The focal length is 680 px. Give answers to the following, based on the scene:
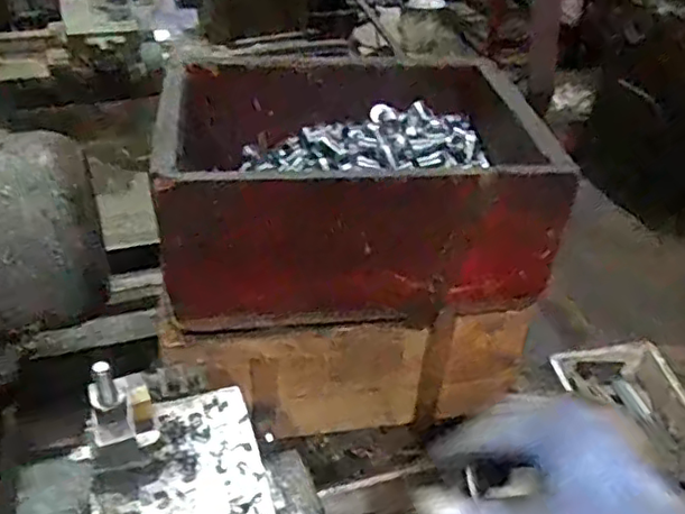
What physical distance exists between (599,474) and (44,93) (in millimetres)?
1113

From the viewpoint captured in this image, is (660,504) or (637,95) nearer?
(660,504)

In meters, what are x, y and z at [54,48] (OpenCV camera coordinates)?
(-0.494, -0.357, 1.172)

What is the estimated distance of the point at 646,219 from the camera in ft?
8.512

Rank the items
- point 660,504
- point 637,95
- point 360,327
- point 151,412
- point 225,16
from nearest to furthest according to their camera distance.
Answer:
point 660,504 → point 151,412 → point 360,327 → point 225,16 → point 637,95

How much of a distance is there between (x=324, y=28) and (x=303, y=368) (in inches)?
29.84

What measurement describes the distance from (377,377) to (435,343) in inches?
2.78

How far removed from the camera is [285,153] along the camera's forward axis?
73.1cm

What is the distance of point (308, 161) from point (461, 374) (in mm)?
267

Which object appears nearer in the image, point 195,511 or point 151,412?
point 195,511

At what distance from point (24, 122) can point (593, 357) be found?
1023 mm

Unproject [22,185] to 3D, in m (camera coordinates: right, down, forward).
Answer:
(-0.277, -0.062, 0.592)

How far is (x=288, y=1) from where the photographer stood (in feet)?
3.959

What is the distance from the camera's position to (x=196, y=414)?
0.502m

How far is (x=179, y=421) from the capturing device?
49.6 centimetres

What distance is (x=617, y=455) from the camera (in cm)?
34.6

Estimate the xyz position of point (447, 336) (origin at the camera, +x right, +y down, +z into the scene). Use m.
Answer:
(0.102, 0.077, 0.662)

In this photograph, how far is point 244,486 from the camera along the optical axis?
0.458 m

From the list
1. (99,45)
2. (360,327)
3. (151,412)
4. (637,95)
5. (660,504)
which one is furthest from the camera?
(637,95)

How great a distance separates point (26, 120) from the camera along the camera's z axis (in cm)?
121.8

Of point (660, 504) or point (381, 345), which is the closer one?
point (660, 504)

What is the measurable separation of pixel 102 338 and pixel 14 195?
326mm

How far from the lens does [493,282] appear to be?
24.83 inches
